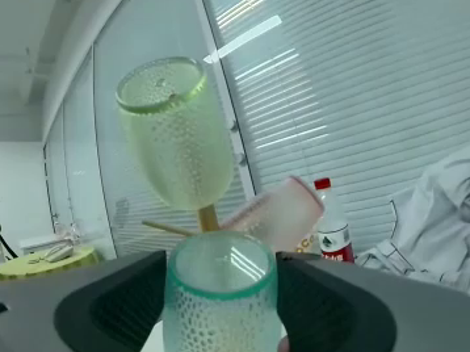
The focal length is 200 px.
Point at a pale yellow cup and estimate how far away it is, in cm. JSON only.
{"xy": [177, 133], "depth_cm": 10.5}
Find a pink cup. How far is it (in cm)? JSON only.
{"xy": [276, 208], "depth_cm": 19.1}
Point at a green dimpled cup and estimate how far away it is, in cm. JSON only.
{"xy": [218, 336], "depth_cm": 7.1}
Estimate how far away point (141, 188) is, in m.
0.93
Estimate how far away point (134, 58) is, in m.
0.97
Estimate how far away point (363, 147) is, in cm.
41.6
